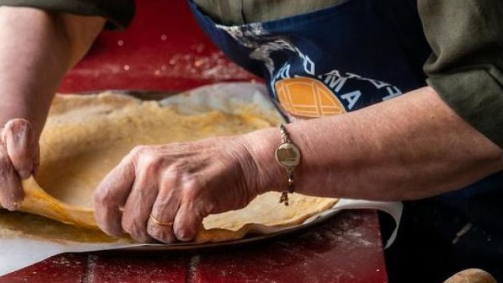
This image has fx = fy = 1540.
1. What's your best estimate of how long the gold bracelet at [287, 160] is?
0.2 ft
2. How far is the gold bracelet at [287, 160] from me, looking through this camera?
4.5 ft
